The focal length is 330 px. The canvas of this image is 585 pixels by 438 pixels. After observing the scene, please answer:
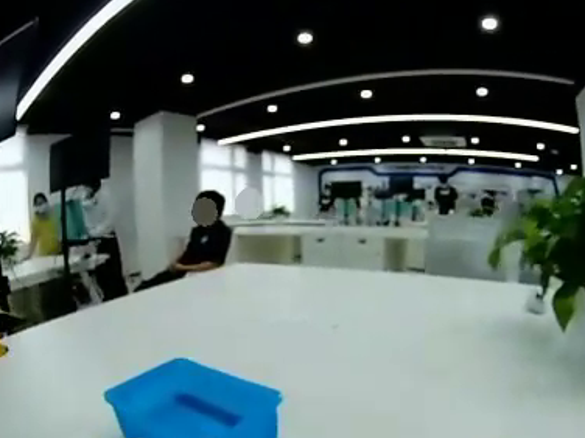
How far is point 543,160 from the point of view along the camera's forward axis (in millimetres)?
4112

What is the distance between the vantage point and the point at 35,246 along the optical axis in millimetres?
2513

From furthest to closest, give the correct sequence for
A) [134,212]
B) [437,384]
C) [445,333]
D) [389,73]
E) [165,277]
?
[134,212] → [389,73] → [165,277] → [445,333] → [437,384]

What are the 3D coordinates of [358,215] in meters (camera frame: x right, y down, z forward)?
(1.067, -0.078, 5.293)

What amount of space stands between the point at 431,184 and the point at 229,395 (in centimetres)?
522.3

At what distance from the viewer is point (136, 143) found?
4014 mm

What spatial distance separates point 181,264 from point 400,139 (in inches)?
165.60

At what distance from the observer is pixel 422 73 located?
333.2 cm

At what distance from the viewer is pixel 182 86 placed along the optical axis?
3665 mm

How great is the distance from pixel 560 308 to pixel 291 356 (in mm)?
441

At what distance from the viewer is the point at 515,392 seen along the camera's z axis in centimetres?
31.6

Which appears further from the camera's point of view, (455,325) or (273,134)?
(273,134)

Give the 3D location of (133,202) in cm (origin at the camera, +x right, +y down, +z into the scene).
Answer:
(-229.7, -32.6, 440.4)

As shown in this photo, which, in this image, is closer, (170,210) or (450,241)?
(450,241)

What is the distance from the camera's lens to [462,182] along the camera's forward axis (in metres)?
4.738

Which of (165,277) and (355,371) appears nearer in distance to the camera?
(355,371)

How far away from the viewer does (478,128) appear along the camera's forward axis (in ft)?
14.964

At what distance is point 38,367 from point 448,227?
176.9 cm

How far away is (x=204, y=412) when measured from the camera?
1.059 ft

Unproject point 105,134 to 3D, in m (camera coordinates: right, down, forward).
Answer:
(-1.116, -0.567, 1.726)

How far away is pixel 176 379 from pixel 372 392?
0.826ft

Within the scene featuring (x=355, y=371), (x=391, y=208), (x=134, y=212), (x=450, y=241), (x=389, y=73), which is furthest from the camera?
(x=391, y=208)

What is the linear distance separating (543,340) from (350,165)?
525.5 cm
